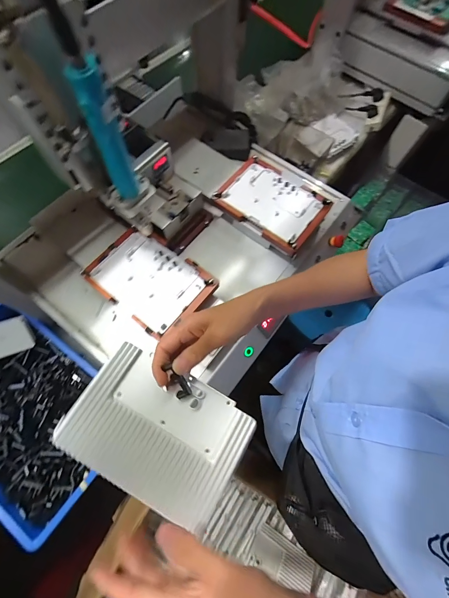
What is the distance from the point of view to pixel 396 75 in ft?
2.755

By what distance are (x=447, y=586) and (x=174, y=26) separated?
841 millimetres

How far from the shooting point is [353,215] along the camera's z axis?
2.208 feet

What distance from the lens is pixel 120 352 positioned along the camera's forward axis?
13.15 inches

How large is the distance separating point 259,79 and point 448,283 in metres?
0.963

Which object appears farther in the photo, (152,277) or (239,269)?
(239,269)

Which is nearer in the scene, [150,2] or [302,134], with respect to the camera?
[150,2]

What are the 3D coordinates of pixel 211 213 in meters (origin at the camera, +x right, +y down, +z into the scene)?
(-0.030, -0.201, 0.653)

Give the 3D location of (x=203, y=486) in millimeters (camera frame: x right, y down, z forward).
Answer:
(-23, 201, 298)

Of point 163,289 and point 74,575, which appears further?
point 74,575

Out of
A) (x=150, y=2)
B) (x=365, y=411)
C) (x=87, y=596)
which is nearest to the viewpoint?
(x=365, y=411)

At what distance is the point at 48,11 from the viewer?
0.224m

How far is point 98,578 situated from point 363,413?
27.7cm

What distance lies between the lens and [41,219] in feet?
2.018

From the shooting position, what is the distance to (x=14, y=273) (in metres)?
0.590

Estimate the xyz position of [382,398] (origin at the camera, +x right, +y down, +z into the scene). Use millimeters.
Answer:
(129, 82, 228)

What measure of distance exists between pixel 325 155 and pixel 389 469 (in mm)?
877

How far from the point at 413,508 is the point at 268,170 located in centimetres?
60.5

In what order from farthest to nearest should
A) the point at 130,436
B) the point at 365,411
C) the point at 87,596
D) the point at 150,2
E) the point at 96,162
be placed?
the point at 87,596 > the point at 150,2 > the point at 96,162 > the point at 130,436 > the point at 365,411

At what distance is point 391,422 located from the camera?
0.218 meters

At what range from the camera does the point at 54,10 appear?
0.736ft

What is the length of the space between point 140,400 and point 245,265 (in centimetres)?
37.4

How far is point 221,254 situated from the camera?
23.98 inches
